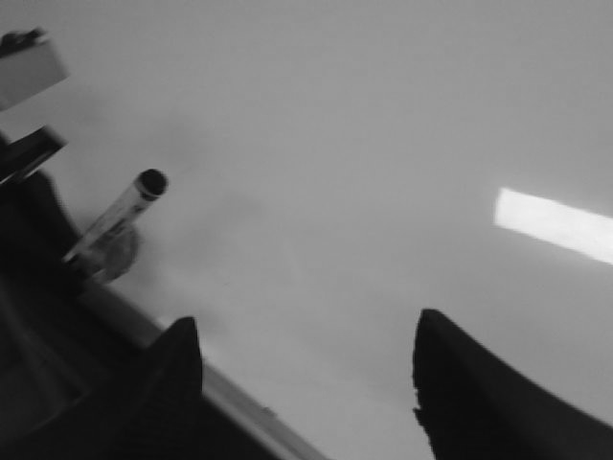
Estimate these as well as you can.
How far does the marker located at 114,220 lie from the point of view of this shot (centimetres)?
26.3 cm.
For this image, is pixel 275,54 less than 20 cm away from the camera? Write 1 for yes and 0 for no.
0
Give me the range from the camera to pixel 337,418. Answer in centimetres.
30.0 cm.
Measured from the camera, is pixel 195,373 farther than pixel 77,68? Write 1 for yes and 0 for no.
0
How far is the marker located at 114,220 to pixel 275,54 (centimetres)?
23.5 cm.
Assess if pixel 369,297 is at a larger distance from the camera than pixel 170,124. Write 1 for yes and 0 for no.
0
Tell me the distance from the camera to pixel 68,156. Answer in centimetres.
46.4 cm.
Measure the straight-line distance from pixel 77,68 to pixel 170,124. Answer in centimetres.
16.6 cm.
